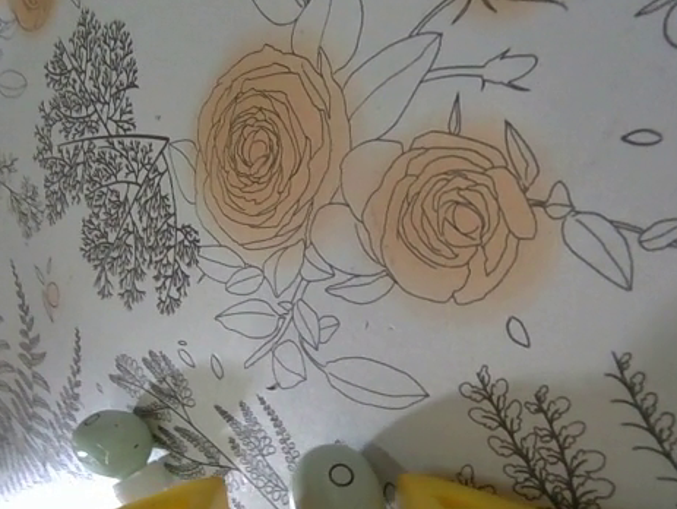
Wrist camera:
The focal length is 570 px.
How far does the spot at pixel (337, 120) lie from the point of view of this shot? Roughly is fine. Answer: 102 millimetres
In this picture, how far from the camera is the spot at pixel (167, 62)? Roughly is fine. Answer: 129 millimetres
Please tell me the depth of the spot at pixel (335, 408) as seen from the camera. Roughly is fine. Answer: 103 millimetres
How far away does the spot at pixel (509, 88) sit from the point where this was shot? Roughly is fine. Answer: 84 millimetres
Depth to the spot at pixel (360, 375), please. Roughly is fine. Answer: 100 millimetres
